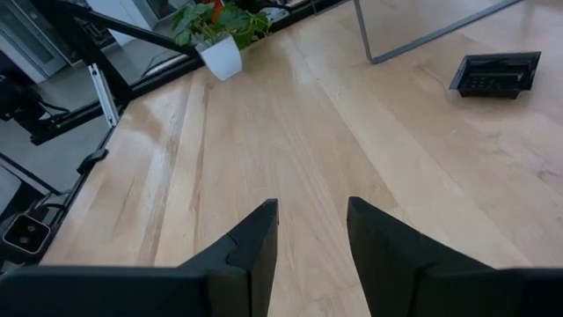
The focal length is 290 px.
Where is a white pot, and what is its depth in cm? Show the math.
Pixel: (222, 58)
Endpoints: (215, 44), (231, 76)
Apparent span = √((231 - 215)² + (76 - 44)²) = 36 px
Physical span ≈ 6.5 cm
Depth = focal length × physical span / apparent span = 290 × 6.5 / 36 = 52.4 cm
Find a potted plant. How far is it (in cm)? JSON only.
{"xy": [215, 27], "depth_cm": 50.9}
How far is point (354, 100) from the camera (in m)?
0.353
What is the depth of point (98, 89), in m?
0.633
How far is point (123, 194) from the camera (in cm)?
40.2
